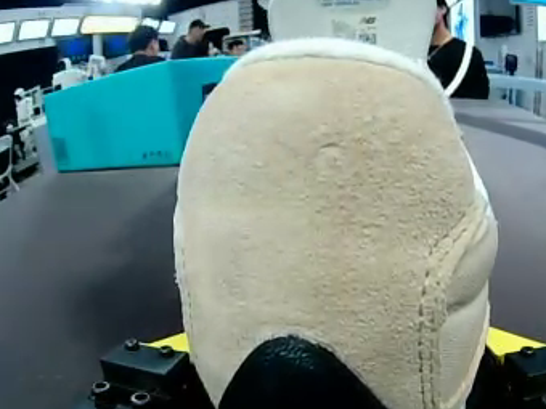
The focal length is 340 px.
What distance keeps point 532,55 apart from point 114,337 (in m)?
5.454

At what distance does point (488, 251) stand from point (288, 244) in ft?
0.131

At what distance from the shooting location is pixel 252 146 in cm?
6.0

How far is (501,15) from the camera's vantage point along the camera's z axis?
3978mm

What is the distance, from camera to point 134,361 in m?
0.075

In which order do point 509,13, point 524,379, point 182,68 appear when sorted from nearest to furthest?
point 524,379, point 182,68, point 509,13

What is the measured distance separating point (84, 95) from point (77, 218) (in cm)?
23.3

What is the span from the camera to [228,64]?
21.63 inches

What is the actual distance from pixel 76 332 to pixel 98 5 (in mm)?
7461

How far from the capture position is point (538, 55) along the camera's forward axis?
10.779 feet

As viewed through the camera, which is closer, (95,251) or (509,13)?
(95,251)

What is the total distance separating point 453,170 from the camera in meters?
0.055

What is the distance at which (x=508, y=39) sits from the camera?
158.74 inches

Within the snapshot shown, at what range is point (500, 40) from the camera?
416.6 cm

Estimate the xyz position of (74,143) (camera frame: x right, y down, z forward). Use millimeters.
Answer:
(-338, -96, 494)

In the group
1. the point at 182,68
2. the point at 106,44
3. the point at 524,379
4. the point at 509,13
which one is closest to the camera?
the point at 524,379

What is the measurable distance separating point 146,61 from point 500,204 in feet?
6.883

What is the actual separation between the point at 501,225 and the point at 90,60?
6.753 m

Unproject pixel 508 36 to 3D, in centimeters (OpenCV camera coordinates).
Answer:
(364.7, -279.6, 401.6)

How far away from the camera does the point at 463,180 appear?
55mm

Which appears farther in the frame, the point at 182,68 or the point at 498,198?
the point at 182,68

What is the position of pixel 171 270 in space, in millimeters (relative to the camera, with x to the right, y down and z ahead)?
(-70, 43, 220)

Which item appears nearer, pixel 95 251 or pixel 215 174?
pixel 215 174
